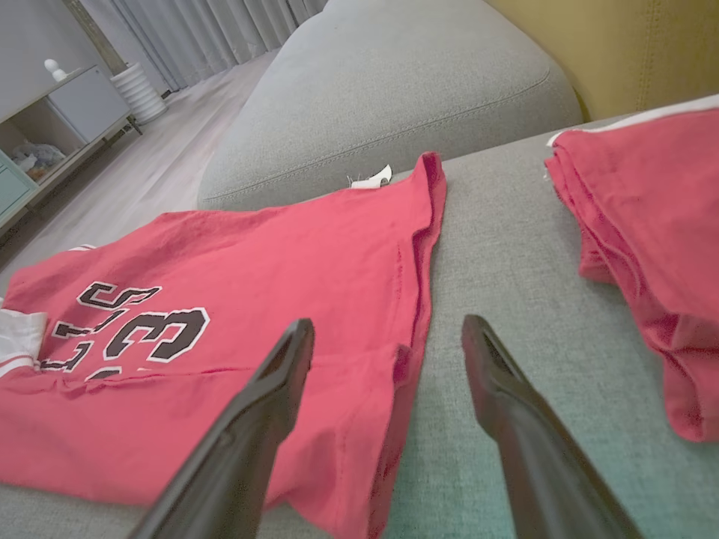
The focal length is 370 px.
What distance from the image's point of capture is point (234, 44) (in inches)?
128.31

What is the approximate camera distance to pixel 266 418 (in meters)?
0.07

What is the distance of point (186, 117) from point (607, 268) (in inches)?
115.48

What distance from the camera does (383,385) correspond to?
0.462 feet

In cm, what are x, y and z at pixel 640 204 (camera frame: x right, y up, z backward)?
(11.0, 2.6, -13.9)

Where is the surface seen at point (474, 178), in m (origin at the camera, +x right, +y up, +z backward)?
(0.083, 0.066, -0.268)

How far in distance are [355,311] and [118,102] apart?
3.12 meters

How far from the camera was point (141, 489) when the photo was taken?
6.16 inches

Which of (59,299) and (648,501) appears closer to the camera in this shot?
(648,501)

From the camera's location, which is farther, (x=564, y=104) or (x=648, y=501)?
(x=564, y=104)

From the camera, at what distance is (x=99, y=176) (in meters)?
2.36

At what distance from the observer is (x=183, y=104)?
297.5cm

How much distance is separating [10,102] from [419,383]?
314.9 cm

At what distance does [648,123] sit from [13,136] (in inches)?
118.41

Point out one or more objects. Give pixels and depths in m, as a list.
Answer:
- jersey (240, 284): 0.251 m

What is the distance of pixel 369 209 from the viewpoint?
273 millimetres

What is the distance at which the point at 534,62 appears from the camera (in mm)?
454

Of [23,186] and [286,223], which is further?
[23,186]
